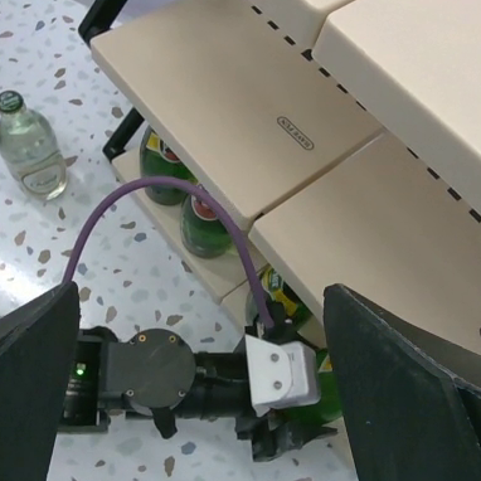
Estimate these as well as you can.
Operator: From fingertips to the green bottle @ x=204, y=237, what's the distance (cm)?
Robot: 39.0
